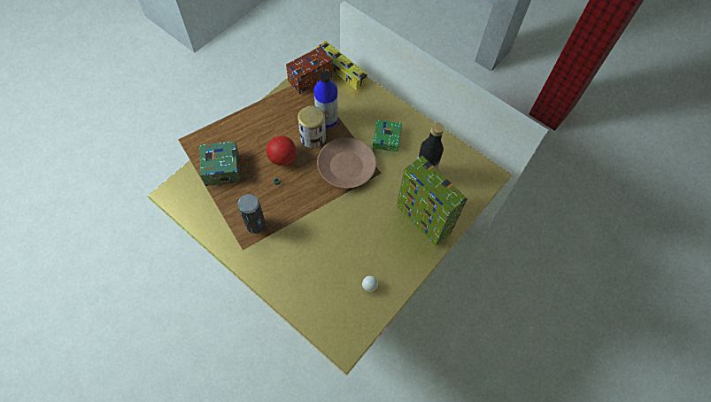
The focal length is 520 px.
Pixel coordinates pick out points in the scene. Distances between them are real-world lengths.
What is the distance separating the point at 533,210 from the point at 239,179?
127.8 cm

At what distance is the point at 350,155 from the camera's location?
150.6 cm

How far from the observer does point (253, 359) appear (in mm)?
1861

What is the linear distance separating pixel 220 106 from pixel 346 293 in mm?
1360

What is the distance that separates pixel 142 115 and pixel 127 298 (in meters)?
0.84

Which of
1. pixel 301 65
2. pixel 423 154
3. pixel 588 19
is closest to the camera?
pixel 423 154

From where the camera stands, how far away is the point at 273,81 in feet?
7.99

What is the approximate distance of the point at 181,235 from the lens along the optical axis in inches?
81.43

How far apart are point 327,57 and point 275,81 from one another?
0.91 metres

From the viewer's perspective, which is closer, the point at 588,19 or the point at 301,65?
the point at 301,65

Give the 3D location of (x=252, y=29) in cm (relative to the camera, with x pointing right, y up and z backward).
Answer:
(-50.7, 84.4, -257.6)

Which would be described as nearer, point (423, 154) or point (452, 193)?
point (452, 193)

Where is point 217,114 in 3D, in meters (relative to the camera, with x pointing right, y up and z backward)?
(-0.619, 0.386, -2.339)

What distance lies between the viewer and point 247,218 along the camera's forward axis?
1.30 metres

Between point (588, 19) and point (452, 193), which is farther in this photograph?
point (588, 19)

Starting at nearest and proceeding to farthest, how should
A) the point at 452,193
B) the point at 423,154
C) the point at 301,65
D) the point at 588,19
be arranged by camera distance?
the point at 452,193, the point at 423,154, the point at 301,65, the point at 588,19

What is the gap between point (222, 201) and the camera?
143.2 centimetres

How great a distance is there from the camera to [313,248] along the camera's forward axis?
137.8 centimetres

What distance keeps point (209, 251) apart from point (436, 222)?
23.38 inches

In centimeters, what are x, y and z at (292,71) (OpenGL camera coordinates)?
(-18.6, 38.4, -154.8)

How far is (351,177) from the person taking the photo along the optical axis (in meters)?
1.47

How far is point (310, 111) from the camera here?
144.3 centimetres

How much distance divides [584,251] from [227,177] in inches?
56.99
